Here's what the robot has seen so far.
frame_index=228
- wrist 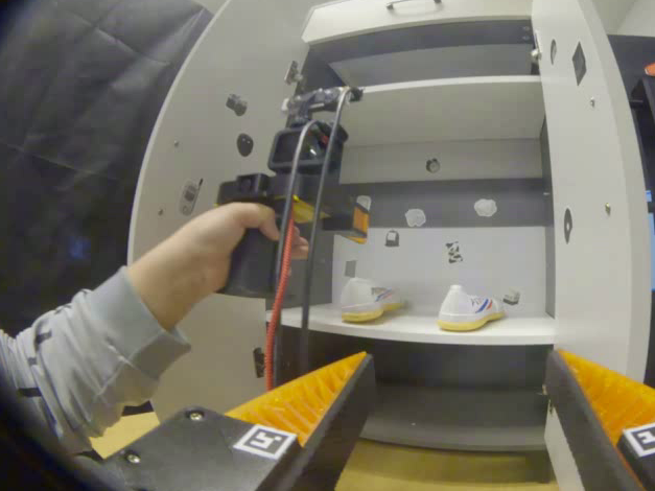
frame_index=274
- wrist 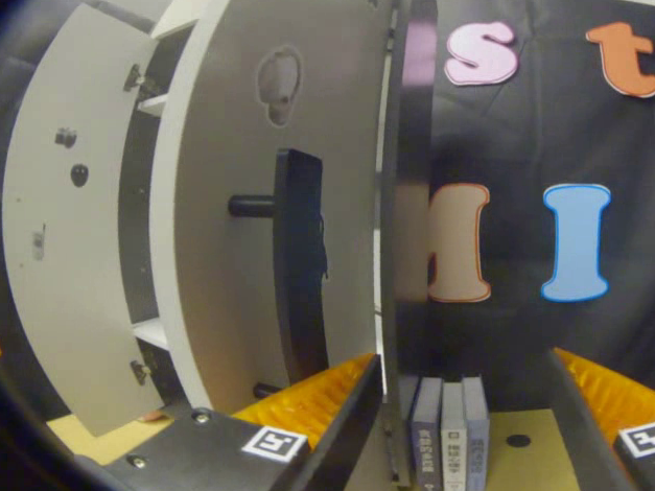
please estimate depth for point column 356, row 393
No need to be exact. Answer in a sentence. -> It's 12 cm away.
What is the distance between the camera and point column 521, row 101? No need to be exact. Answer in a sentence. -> It's about 65 cm away.
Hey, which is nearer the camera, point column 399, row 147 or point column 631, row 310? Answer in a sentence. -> Point column 399, row 147 is closer.
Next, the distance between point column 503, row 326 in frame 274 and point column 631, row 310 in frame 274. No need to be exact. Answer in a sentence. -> I'd say 35 cm.
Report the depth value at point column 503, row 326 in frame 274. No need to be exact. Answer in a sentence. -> I'd say 75 cm.
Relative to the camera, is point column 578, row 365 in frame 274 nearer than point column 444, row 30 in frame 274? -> yep
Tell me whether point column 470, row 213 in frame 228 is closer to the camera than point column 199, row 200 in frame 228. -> nope
